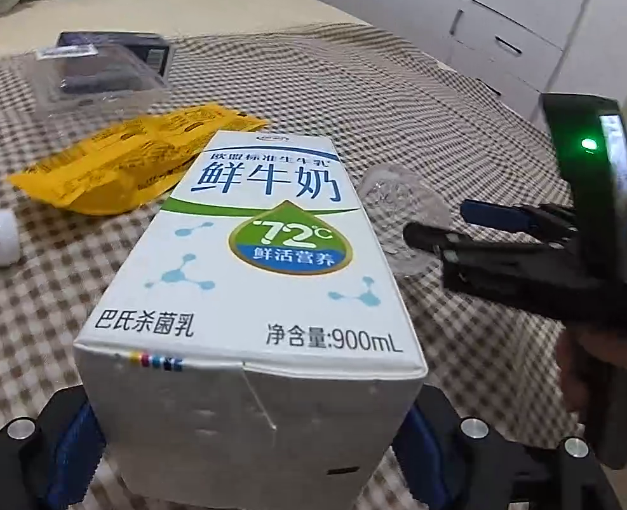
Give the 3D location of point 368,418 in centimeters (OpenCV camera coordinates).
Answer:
(1.3, 3.6, 8.1)

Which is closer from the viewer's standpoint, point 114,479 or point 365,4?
point 114,479

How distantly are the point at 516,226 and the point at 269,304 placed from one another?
22.6cm

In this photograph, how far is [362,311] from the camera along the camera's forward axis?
0.290 ft

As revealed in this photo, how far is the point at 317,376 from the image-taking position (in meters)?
0.073

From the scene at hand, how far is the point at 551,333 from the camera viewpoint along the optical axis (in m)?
0.293

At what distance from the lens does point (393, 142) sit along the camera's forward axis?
0.471 metres

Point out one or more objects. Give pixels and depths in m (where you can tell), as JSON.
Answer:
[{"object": "white milk carton", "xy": [251, 305], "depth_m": 0.086}, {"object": "cup", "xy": [403, 210]}, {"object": "yellow wrapper", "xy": [123, 159], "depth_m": 0.234}, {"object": "clear clamshell box", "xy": [99, 76]}]

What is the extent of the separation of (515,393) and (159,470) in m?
0.234

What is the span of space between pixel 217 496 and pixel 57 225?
19.0cm

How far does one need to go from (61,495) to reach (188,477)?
42mm

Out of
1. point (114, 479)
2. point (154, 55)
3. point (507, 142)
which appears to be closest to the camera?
point (114, 479)

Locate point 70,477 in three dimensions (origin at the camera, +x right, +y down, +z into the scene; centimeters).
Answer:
(-5.0, 4.9, 6.3)

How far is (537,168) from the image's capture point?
0.637m

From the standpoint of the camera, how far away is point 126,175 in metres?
0.229

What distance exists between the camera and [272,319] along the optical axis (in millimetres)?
83

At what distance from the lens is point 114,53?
0.984 ft

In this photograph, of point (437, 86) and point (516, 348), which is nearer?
point (516, 348)
